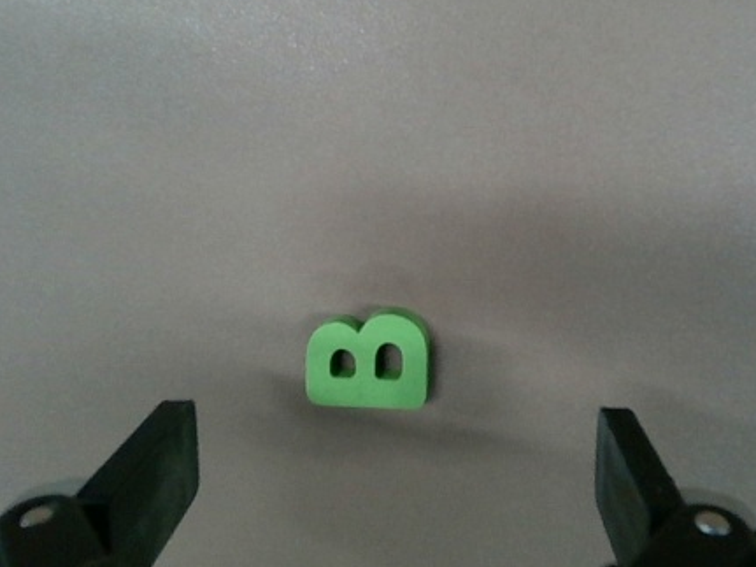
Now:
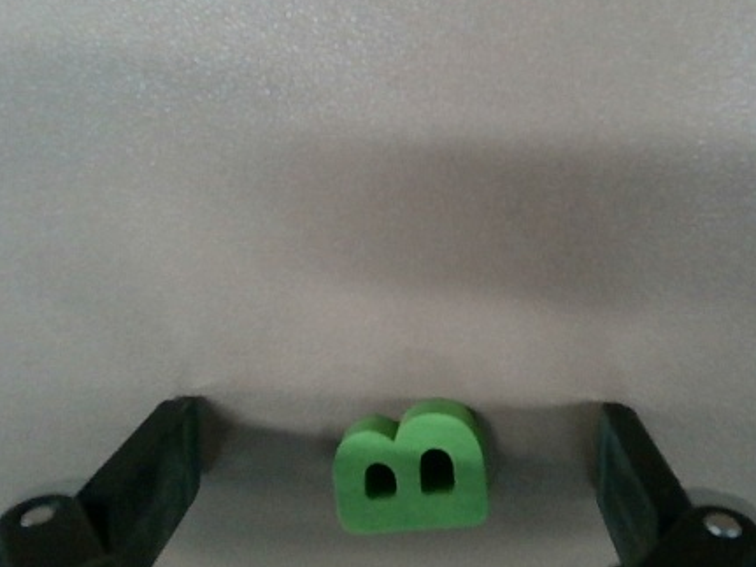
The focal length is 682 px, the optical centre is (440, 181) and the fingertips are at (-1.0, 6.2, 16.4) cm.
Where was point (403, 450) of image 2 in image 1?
[364, 341]
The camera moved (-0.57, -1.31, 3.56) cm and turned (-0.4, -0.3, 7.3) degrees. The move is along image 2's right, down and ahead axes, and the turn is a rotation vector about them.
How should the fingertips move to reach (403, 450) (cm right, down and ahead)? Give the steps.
In image 1: (364, 341)
Lens distortion: small
With the camera's turn undone = (364, 341) rotated by (0.4, 0.3, -7.3) degrees = (388, 344)
Parallax in y = 344 − 450 = -106 px
Pixels from centre = 344 − 181 = 163 px
Depth = (focal length × move down − pixels from centre × move ahead) ÷ parallax = (682 × (-1.31) − 163 × 3.56) ÷ (-106) = (-893.42 − 580.28) ÷ (-106) = -1473.7 ÷ (-106) = 13.9 cm
Right of the camera = (x − centre x) × depth ÷ focal length = (403 − 440) × 13.9 ÷ 682 = -0.8 cm
Down from the camera = (y − centre y) × depth ÷ focal length = (450 − 181) × 13.9 ÷ 682 = 5.5 cm
Offset = (right, down, depth) − fingertips = (-0.8, 5.5, 13.9) − (-1.0, 6.2, 16.4) = (0.2, -0.7, -2.5) cm
Between the fingers? yes
